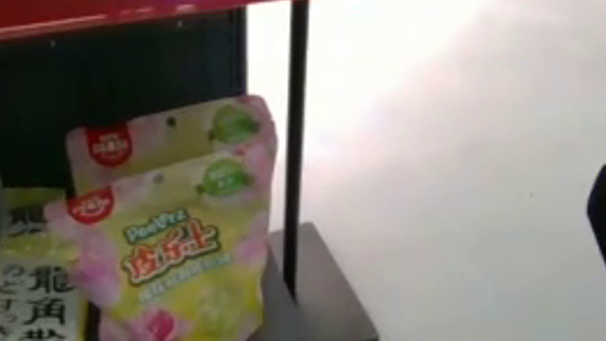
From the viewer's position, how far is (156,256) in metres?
0.596

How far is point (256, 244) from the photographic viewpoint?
63.3cm

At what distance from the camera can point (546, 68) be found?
2.098 m

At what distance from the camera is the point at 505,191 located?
68.50 inches

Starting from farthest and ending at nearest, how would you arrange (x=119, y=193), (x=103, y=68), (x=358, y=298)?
(x=358, y=298), (x=103, y=68), (x=119, y=193)

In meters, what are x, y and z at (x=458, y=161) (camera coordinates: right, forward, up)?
(0.354, 1.801, 0.018)

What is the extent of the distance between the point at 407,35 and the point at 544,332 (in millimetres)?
998

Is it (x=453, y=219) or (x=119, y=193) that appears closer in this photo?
(x=119, y=193)

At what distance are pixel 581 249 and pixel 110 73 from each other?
1.160 metres

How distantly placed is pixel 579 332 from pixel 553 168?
48.3cm

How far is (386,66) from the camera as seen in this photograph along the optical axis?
6.747ft

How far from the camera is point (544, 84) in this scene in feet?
6.718

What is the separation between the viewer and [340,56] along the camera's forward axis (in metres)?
2.070

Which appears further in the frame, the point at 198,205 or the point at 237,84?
the point at 237,84

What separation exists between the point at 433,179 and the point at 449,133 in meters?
0.180

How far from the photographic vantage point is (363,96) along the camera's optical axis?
1950 mm

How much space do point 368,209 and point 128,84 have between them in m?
0.944

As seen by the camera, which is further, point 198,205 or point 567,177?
point 567,177

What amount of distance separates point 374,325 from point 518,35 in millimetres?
1123

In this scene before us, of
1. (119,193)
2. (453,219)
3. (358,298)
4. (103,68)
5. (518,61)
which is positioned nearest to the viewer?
(119,193)

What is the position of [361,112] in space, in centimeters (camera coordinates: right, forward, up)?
(13.7, 190.3, 13.9)

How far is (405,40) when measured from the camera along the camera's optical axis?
7.028 ft

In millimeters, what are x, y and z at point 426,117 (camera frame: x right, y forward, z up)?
(296, 1913, 127)
